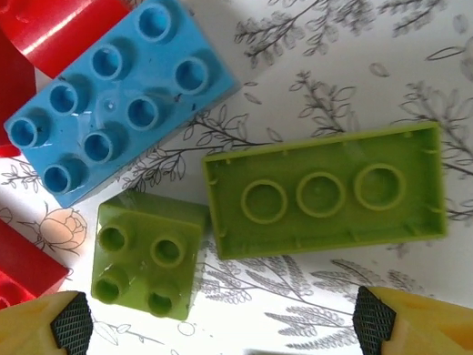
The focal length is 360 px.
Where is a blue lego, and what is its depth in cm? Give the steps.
Location: (120, 98)
Opposite edges: (83, 54), (150, 148)
Size in the image = sqrt((150 - 83)**2 + (148 - 54)**2) = 115 px
True size ~ 3.1 cm
Distance = focal length * true size / size in the image = 360 * 3.1 / 115 = 9.7 cm
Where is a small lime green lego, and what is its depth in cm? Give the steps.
Location: (147, 257)
Opposite edges: (135, 308), (158, 197)
Size in the image = sqrt((158 - 135)**2 + (308 - 197)**2) = 113 px
True size ~ 3.4 cm
Distance = focal length * true size / size in the image = 360 * 3.4 / 113 = 10.8 cm
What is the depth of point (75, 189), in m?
0.10
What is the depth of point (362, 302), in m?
0.09
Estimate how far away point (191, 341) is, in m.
0.13
